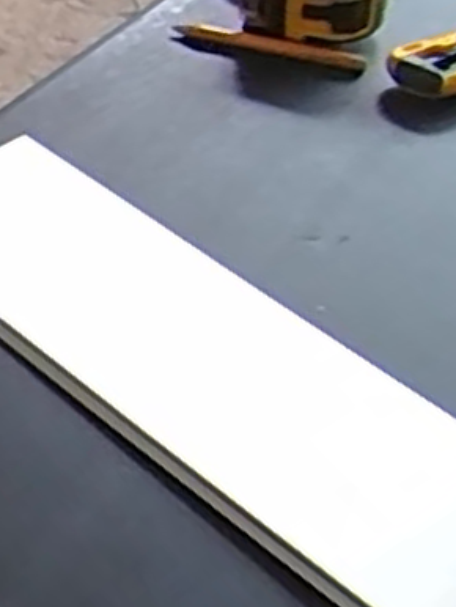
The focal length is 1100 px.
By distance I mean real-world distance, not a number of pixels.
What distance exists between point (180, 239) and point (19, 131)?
0.311ft

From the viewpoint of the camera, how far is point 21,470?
13.18 inches

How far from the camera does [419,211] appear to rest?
452 millimetres

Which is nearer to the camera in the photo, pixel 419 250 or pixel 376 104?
pixel 419 250

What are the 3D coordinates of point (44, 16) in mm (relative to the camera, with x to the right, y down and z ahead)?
(-337, -528, 1972)

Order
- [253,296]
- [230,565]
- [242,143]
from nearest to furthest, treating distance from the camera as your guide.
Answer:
1. [230,565]
2. [253,296]
3. [242,143]

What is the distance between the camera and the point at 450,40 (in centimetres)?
53.5

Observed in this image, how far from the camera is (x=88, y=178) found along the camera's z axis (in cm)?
43.4

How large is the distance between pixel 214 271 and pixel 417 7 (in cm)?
43.3

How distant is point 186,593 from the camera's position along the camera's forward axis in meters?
0.313

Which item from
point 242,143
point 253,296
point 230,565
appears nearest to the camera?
point 230,565

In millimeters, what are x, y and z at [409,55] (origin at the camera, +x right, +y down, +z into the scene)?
(87, -118, 521)

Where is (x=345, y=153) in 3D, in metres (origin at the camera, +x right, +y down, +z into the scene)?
(0.050, -0.065, 0.474)

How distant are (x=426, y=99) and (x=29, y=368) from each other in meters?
0.257

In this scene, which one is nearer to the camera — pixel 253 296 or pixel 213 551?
pixel 213 551

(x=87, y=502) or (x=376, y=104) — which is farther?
(x=376, y=104)

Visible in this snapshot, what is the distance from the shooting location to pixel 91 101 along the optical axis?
1.595ft

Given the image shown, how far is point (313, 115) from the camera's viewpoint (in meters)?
0.495

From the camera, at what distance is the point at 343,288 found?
422mm

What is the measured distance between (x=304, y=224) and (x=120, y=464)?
0.142 m

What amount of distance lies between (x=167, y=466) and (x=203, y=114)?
0.203 metres

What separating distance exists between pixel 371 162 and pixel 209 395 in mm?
130

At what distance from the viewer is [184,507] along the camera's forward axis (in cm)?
33.1
